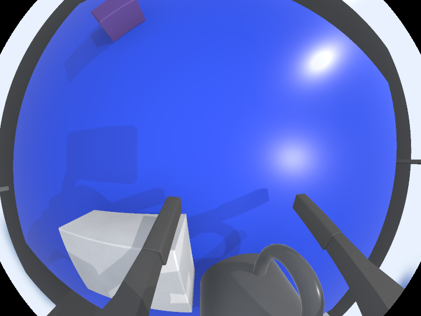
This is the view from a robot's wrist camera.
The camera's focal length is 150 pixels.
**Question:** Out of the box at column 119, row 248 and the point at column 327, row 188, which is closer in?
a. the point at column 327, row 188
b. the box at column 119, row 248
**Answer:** b

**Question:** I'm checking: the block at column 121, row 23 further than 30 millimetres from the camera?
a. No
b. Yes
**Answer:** b

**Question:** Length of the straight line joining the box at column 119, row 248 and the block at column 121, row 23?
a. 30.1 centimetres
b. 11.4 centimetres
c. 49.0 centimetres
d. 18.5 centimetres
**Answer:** d

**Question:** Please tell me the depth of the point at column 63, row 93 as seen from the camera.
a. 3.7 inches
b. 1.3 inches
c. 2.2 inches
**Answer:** a

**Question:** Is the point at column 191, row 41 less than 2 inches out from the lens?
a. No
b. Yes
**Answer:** a

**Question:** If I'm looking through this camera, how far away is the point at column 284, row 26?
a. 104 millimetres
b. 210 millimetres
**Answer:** a

